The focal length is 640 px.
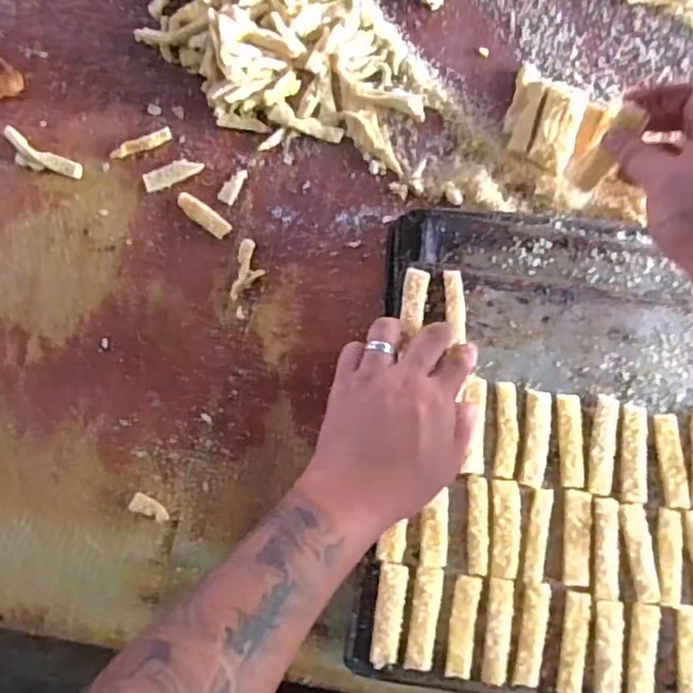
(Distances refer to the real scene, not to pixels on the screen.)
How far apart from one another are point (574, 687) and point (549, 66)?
53.7cm

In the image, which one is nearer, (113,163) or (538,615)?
(538,615)

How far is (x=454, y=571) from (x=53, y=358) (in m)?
0.392

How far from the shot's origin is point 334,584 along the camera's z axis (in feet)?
1.240

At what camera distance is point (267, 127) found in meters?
0.598

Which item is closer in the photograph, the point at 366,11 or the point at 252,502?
the point at 252,502

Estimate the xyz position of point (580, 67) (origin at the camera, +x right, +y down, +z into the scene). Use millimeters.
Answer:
(223, -266, 593)

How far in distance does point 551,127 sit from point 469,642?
42.9 cm

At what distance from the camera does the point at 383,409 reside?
1.382ft

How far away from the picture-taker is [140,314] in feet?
1.918

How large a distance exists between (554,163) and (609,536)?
316 mm

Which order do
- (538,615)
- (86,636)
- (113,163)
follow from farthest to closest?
1. (113,163)
2. (86,636)
3. (538,615)

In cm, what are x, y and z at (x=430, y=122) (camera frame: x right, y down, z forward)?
(7.9, -21.1, 59.2)

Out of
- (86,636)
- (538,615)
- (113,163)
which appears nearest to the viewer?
(538,615)

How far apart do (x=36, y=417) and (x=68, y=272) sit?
0.133 meters

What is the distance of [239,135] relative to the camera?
1.973ft

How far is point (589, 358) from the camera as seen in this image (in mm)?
512

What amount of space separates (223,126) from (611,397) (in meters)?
0.423

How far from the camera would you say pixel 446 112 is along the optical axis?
59.0 cm

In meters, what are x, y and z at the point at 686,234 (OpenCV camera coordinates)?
(0.216, -0.071, 0.392)

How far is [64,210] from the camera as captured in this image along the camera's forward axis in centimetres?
60.0

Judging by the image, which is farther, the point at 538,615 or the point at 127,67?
the point at 127,67

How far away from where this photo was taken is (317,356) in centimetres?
56.6
